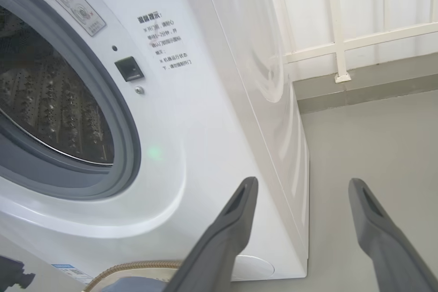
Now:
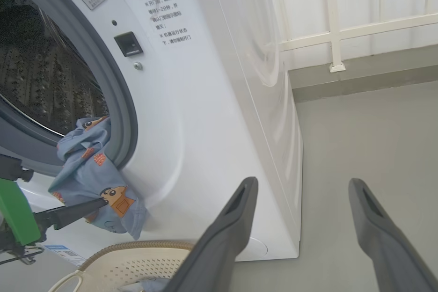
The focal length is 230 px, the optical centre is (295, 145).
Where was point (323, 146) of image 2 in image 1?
[330, 158]
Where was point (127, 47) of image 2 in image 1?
[128, 72]
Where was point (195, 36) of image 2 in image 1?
[195, 61]
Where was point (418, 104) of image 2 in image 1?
[426, 112]
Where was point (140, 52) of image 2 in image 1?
[141, 77]
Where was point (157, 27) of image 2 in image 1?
[157, 52]
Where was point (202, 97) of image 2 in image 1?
[203, 120]
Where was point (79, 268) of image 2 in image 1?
[84, 289]
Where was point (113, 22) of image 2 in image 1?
[114, 48]
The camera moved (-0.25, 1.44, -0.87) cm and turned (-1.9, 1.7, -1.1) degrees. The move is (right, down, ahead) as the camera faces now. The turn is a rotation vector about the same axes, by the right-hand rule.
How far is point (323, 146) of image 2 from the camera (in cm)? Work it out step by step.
Match in image 1: (330, 158)
Lens distortion: small
Corrected for the turn = (330, 158) rotated by (1.9, -1.7, 1.1) degrees = (323, 151)
Shift in y = 151 - 146 = 5 px, too small to triangulate
Estimated depth ~ 70.9 cm
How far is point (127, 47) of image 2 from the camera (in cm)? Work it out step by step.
Match in image 1: (128, 72)
Lens distortion: too large to triangulate
Estimated depth ~ 21.9 cm
